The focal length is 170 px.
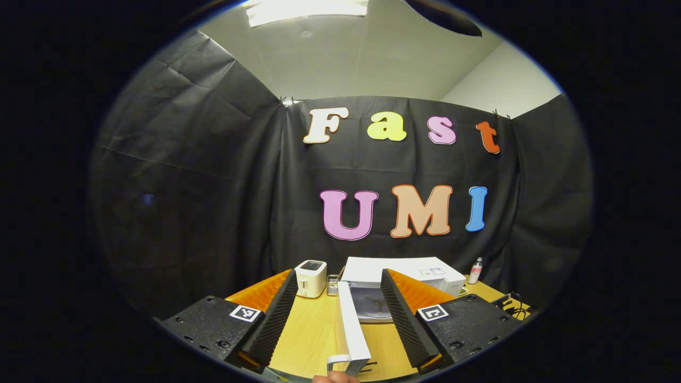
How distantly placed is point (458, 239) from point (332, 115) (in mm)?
1153

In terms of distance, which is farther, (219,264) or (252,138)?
(252,138)

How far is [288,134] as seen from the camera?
1.017m

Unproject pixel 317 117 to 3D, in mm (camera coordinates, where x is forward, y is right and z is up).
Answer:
(1018, -152, 584)

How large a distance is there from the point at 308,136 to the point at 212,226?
0.794 meters

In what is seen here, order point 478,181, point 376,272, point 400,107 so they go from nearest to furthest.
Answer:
point 376,272
point 478,181
point 400,107

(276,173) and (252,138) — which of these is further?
(276,173)

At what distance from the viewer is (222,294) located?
47.4 cm

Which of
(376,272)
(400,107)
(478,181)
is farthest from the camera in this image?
(400,107)

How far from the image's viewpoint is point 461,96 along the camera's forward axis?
1.315 m

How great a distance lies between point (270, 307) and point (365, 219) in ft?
2.608

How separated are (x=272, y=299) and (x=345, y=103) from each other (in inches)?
47.93

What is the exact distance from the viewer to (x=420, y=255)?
777mm

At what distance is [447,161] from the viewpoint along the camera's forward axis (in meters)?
0.812

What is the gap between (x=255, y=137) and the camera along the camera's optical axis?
0.804 meters

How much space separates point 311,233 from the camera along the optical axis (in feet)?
2.950

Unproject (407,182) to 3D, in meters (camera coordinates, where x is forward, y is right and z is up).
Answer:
(0.839, 0.353, 0.071)

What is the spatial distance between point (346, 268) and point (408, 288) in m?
0.475

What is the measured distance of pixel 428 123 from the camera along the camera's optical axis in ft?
2.876

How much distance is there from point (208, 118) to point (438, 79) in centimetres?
225.5

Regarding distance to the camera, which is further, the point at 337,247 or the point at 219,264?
the point at 337,247

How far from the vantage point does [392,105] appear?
0.957 meters

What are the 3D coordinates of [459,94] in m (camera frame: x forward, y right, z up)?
(1.324, 1.452, 1.375)
